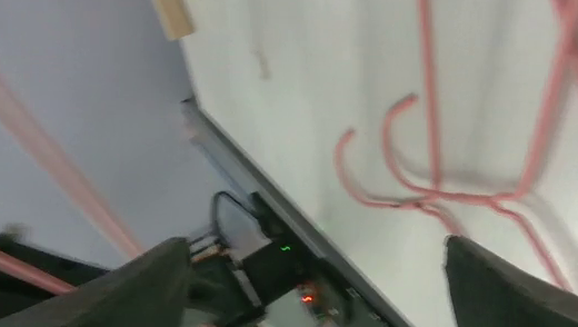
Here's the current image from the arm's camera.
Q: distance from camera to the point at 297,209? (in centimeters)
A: 52.3 centimeters
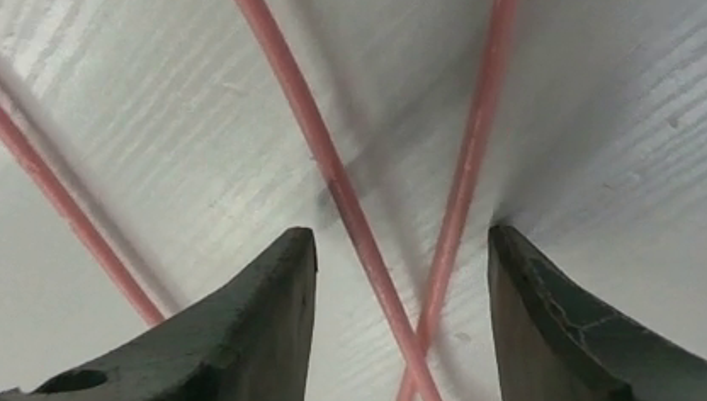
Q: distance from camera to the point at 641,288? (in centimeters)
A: 14.9 centimeters
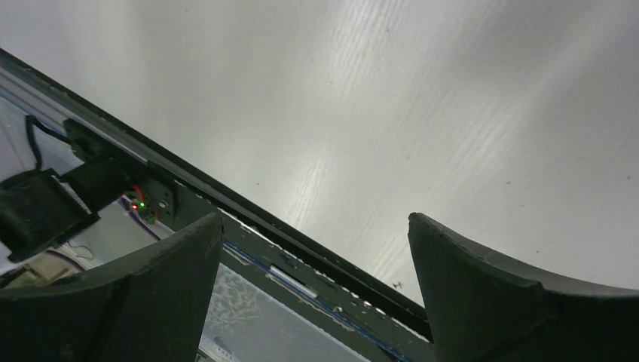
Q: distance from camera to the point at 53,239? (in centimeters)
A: 36.0 centimeters
